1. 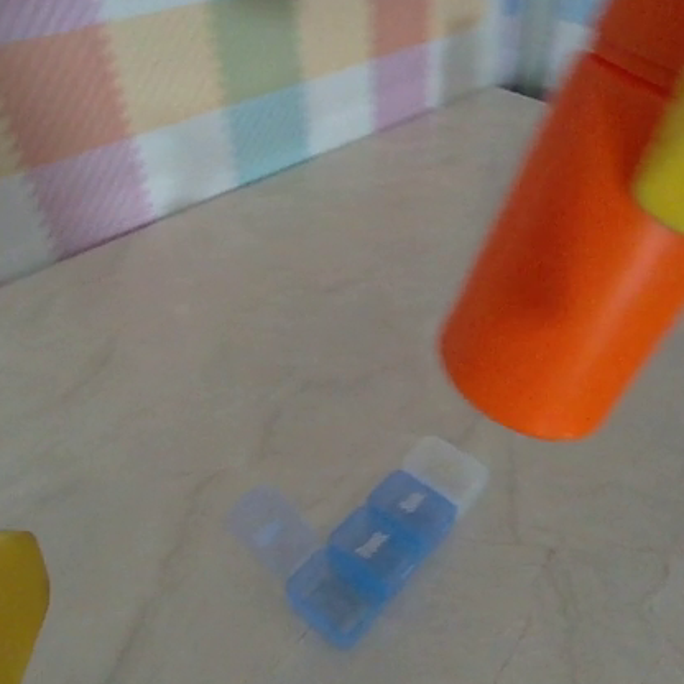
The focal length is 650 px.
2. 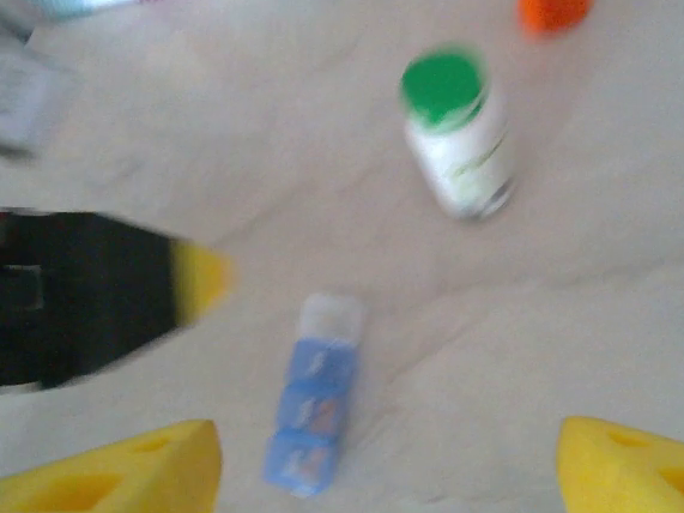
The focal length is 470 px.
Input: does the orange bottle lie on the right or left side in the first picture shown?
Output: right
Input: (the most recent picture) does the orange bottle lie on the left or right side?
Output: right
